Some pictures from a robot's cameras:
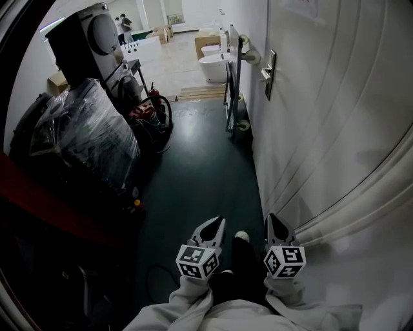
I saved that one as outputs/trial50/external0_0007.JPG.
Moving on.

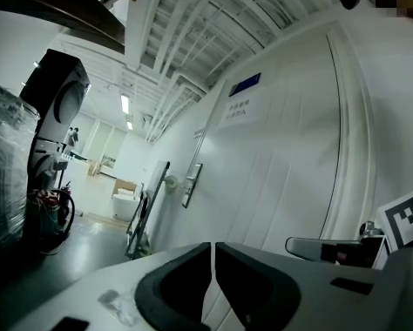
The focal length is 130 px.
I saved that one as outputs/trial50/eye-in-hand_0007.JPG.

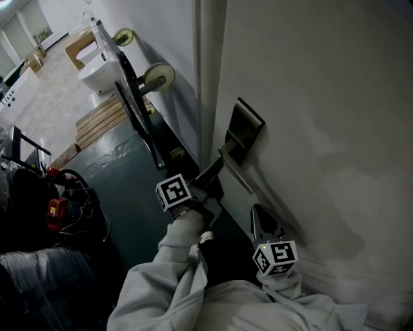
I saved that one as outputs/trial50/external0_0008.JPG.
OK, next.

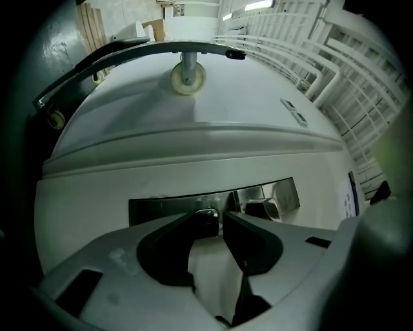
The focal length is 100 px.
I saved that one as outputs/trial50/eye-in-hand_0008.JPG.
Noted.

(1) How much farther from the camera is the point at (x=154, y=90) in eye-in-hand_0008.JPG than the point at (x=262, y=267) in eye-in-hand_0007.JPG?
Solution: 27.8 cm
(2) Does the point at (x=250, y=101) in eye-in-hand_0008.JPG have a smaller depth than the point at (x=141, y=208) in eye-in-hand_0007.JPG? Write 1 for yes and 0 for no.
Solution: 1
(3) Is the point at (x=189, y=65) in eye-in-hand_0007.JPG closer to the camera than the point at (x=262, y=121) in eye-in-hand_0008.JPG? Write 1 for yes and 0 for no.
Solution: 0
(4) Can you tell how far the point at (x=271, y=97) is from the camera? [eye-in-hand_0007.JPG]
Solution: 60.7 cm
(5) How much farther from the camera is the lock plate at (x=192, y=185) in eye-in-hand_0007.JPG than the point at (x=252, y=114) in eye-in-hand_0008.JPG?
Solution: 57.6 cm
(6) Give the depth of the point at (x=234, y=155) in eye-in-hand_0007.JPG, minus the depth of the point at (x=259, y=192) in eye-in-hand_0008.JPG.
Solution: 52.0 cm
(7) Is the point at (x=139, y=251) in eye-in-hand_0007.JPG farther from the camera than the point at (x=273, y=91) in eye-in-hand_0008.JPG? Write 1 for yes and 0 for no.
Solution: 1
